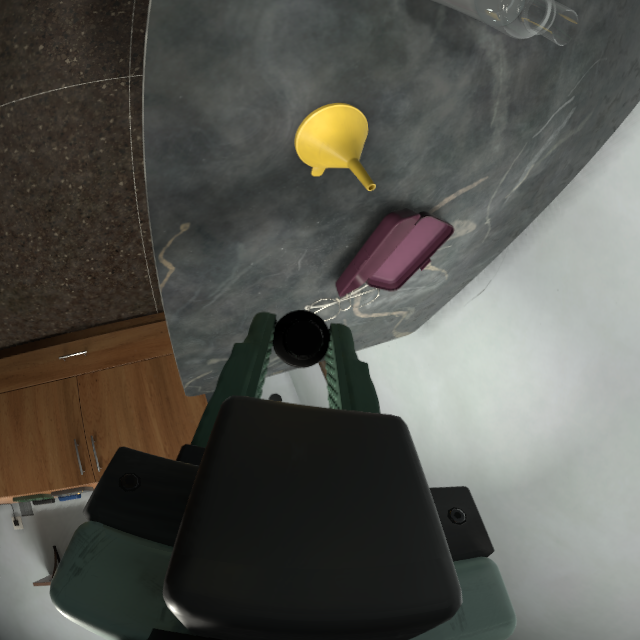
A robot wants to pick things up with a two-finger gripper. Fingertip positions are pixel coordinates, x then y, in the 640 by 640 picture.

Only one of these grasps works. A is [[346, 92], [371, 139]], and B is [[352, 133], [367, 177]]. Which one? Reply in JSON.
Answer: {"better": "B", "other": "slips"}

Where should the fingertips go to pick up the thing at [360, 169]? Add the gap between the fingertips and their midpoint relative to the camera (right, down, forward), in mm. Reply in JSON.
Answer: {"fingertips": [[324, 177], [378, 147]], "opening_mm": 47, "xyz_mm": [23, -116, 213]}

